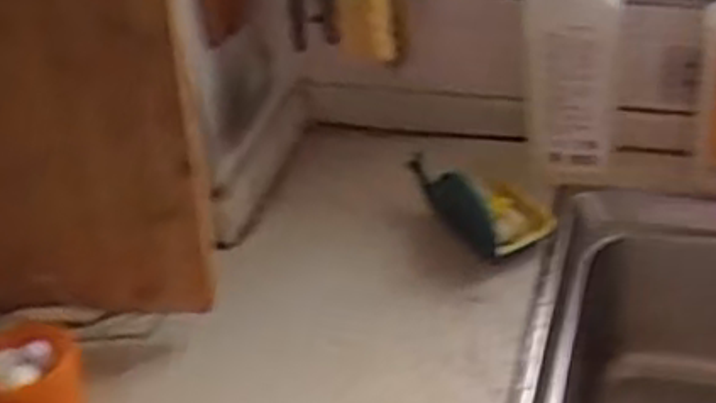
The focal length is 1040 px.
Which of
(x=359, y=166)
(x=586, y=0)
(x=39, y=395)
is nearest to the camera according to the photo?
(x=39, y=395)

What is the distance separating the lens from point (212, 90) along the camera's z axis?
3.432 ft

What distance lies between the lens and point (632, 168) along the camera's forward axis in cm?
109.8

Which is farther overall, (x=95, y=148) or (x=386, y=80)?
(x=386, y=80)

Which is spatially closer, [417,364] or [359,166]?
[417,364]

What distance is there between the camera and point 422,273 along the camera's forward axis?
100.6cm

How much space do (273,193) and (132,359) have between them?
23.7cm

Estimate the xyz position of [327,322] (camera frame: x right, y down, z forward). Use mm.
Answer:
(-25, 109, 959)

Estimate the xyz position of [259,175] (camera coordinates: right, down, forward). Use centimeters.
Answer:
(-9.6, -2.7, 107.9)

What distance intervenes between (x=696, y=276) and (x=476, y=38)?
349mm

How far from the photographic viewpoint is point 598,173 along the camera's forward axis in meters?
1.09

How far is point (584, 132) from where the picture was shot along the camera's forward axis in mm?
1059

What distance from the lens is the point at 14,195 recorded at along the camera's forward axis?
89.7cm

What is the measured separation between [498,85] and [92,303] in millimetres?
484

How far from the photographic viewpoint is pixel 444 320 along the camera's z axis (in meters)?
0.94

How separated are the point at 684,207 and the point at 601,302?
139mm

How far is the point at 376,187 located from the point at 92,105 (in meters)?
0.33

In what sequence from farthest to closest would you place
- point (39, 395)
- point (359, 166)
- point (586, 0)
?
point (359, 166) > point (586, 0) > point (39, 395)

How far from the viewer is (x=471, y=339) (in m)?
0.92

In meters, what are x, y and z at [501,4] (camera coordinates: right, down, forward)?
(0.154, -0.211, 1.106)

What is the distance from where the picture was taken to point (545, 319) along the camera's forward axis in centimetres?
92.5

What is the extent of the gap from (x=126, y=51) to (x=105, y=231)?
165mm

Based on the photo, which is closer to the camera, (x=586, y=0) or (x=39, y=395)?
(x=39, y=395)
